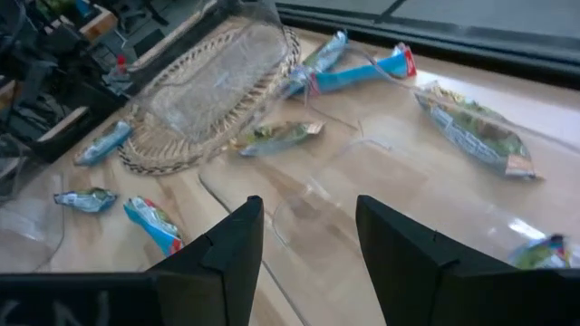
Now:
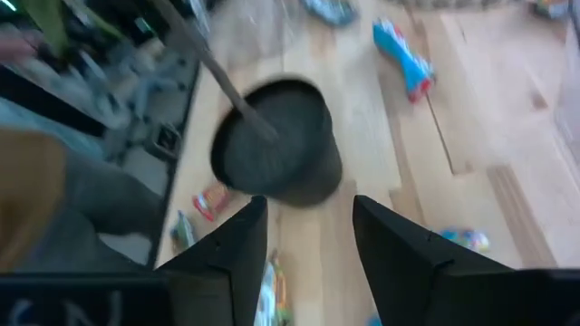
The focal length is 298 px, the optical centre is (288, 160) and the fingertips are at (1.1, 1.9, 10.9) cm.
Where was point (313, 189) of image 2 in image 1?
out of view
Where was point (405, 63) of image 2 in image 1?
[152, 233]
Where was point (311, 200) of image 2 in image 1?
out of view
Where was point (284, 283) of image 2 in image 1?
out of view
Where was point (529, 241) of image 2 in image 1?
out of view
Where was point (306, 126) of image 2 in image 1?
out of view
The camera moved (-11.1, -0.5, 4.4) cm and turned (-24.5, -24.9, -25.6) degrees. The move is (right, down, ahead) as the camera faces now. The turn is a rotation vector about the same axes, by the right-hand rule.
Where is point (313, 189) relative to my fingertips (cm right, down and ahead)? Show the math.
In image 1: out of view, so can't triangulate
Depth ~ 27.6 cm
Right of the camera = (x - centre x) * depth / focal length = (313 - 288) * 27.6 / 298 = 2.3 cm
Down from the camera = (y - centre y) * depth / focal length = (189 - 160) * 27.6 / 298 = 2.7 cm
Offset = (right, down, depth) - fingertips = (2.3, 2.7, 27.6) - (1.1, 1.9, 10.9) = (1.2, 0.8, 16.7) cm
Would the fingertips close on that exact spot? no
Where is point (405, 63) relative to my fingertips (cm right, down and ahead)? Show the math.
In image 1: (152, 233)
Lens distortion: small
Corrected for the turn = (152, 233) rotated by (24.5, 24.9, 25.6) degrees = (298, 71)
Disparity in x = 298 - 405 = -107 px
Pixels from centre = 298 - 288 = 10 px
Depth = (focal length * move right - pixels from centre * move ahead) / disparity = (298 * (-11.1) - 10 * 4.4) / (-107) = (-3307.8 - 44) / (-107) = -3351.8 / (-107) = 31.3 cm
Right of the camera ~ 12.5 cm
Down from the camera ~ -10.3 cm
Offset = (right, down, depth) - fingertips = (12.5, -10.3, 31.3) - (1.1, 1.9, 10.9) = (11.4, -12.2, 20.4) cm
Would the fingertips close on that exact spot? no
